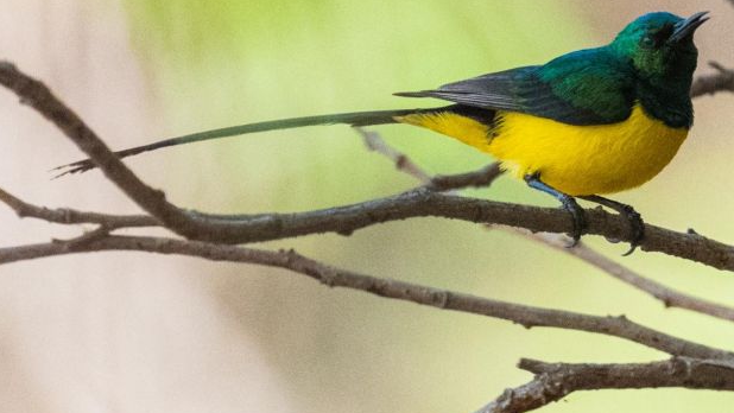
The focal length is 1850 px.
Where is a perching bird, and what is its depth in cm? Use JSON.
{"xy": [551, 119], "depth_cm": 43.7}
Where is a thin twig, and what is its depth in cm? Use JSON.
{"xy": [643, 280], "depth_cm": 43.8}
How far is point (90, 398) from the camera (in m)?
0.584
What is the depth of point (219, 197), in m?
0.547
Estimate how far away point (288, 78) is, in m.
0.454
